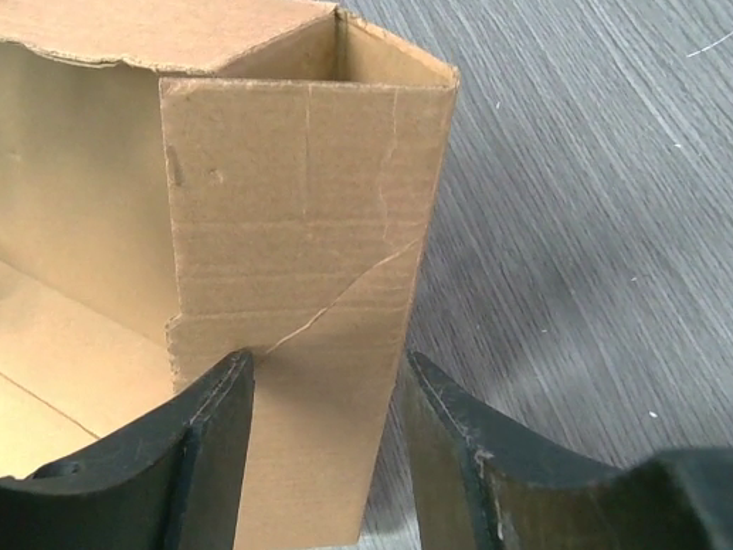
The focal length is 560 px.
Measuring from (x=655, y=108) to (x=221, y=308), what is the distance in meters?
0.210

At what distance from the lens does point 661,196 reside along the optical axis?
236 mm

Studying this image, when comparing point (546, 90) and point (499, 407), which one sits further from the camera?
point (546, 90)

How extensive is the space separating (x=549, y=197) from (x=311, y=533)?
0.172 metres

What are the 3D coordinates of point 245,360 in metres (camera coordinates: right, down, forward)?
(-0.030, 0.021, 0.136)

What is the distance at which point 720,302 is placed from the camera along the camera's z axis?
0.217 meters

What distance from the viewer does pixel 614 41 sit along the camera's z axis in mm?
263

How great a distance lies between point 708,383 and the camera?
0.692 feet

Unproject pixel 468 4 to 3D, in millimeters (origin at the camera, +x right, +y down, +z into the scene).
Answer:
(53, -141, 298)

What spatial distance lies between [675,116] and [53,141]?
27.0 cm

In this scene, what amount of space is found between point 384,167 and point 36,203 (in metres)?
0.236

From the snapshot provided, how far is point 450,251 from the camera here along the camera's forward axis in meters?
0.262

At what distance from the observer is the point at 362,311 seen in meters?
0.144

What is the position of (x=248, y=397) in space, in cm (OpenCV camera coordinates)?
(-2.9, 3.1, 13.7)

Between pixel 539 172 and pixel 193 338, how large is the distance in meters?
0.181

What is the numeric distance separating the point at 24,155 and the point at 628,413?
0.288 metres

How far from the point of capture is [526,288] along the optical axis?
245 mm

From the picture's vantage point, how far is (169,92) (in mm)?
104

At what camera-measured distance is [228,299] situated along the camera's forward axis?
0.135 m

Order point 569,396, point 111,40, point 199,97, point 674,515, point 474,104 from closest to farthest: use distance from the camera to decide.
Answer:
point 674,515 < point 199,97 < point 111,40 < point 569,396 < point 474,104

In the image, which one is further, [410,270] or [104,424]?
[104,424]

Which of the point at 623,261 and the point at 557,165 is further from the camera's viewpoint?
the point at 557,165

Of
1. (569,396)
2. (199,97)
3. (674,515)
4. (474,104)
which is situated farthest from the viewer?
(474,104)
